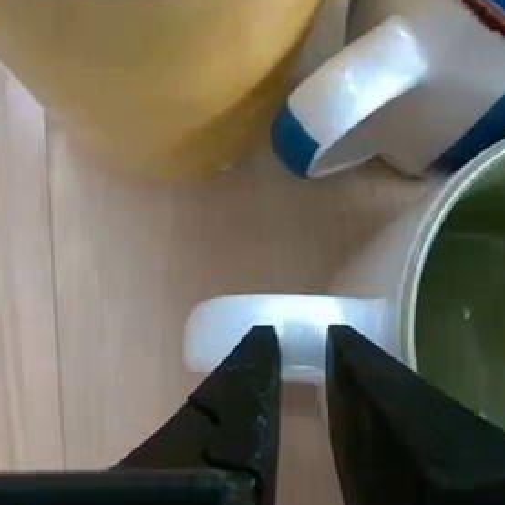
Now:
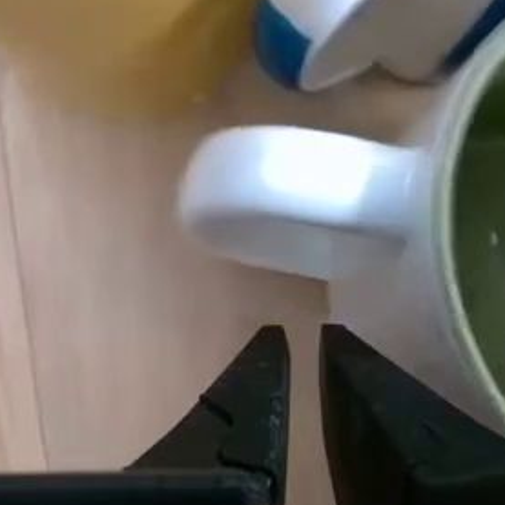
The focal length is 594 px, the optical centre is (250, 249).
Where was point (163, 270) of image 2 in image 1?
[175, 315]
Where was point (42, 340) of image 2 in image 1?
[61, 372]
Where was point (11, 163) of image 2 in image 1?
[45, 209]
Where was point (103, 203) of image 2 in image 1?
[125, 251]
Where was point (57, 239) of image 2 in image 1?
[81, 281]
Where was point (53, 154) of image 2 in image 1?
[84, 204]
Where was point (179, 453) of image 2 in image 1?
on the gripper
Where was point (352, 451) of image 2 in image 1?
on the gripper
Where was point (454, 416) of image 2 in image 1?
on the gripper
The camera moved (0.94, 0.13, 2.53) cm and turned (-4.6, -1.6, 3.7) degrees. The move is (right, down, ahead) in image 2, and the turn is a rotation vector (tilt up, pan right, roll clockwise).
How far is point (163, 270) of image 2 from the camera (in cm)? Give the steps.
Match in image 1: (175, 315)
Lens distortion: small
With the camera's turn undone = (175, 315) rotated by (4.6, 1.6, -3.7) degrees = (195, 271)
Shift in x = 195 - 163 = 32 px
Pixels from centre = 195 - 250 = -55 px
Depth = (focal length * move right - pixels from centre * move ahead) / shift = (594 * 0.94 - (-55) * 2.53) / 32 = (558.36 - (-139.15)) / 32 = 697.51 / 32 = 21.8 cm
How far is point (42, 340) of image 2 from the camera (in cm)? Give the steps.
Match in image 1: (61, 372)
Lens distortion: small
With the camera's turn undone = (61, 372) rotated by (4.6, 1.6, -3.7) degrees = (88, 333)
Shift in x = 88 - 42 = 46 px
Pixels from centre = 88 - 250 = -162 px
Depth = (focal length * move right - pixels from centre * move ahead) / shift = (594 * 0.94 - (-162) * 2.53) / 46 = (558.36 - (-409.86)) / 46 = 968.22 / 46 = 21.0 cm
